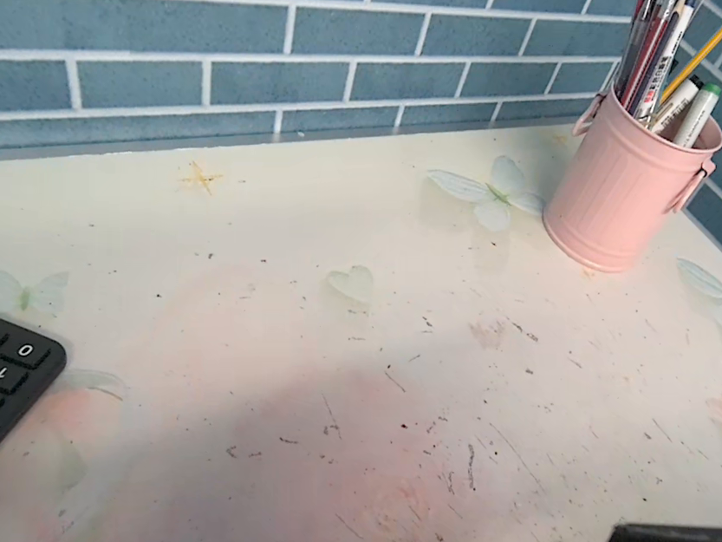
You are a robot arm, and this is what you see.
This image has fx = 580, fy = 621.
Estimate the camera's range to pixel (102,12). About 41.5 cm
Please give distance of pixel (155,388) from pixel (594,176). About 34.1 cm
What's the camera depth reading for pixel (562,150)? About 60.1 cm
camera to pixel (263,518) distance pls About 28.1 cm
Is pixel (302,3) at less than 30 cm from the camera? No
closer to camera: pixel (594,176) or pixel (155,388)? Pixel (155,388)
Quick one: depth of pixel (672,108)? About 45.2 cm
how far pixel (672,108) from pixel (102,12) About 41.3 cm
